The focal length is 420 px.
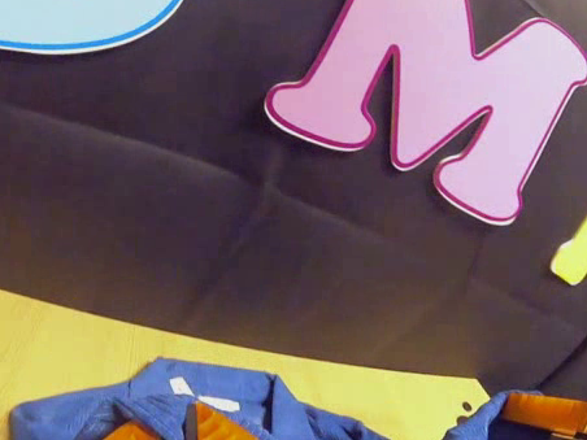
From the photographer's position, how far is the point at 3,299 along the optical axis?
1.297ft

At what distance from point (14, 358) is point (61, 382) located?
0.063m

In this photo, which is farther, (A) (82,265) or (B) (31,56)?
(A) (82,265)

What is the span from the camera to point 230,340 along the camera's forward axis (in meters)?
0.474

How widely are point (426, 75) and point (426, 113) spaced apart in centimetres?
4.1

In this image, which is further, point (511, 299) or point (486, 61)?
point (511, 299)

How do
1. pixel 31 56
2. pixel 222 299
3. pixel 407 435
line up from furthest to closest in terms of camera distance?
pixel 407 435 → pixel 222 299 → pixel 31 56

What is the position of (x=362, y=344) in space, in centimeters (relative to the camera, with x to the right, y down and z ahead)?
(9.9, 18.2, 52.7)

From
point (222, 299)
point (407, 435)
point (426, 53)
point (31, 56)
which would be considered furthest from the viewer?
point (407, 435)

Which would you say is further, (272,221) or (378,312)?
(378,312)

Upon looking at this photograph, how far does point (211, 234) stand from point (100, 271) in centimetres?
12.4

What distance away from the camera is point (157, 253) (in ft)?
1.266

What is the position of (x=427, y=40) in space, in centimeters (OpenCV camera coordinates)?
(13.5, -18.5, 33.9)

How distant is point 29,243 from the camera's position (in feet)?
1.136

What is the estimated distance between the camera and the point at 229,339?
0.472m

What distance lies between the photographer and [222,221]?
1.259 feet

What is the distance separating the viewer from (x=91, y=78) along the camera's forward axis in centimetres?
28.8

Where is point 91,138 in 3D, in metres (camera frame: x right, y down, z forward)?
(-0.164, -0.082, 0.311)

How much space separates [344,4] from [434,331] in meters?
0.460

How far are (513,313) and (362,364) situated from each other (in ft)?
0.835

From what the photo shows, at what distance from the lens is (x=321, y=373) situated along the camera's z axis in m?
0.531

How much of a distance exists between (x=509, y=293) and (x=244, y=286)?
0.385 m

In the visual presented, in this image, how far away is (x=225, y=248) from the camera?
15.72 inches
